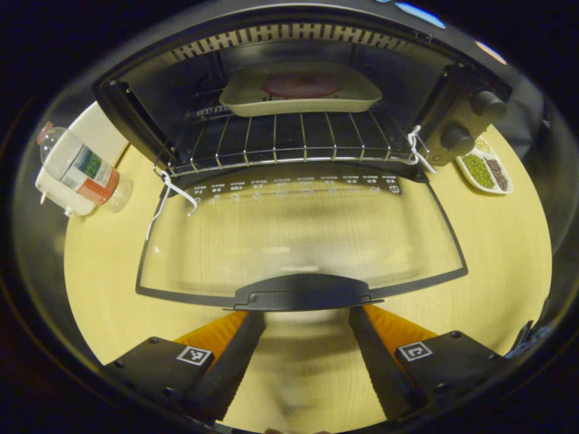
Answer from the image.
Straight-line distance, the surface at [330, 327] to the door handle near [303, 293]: 7cm.
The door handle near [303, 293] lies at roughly 11cm from the camera.
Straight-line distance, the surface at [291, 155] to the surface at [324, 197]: 6cm.
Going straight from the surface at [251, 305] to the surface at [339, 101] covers 21cm.
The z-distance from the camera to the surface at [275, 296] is 11cm.
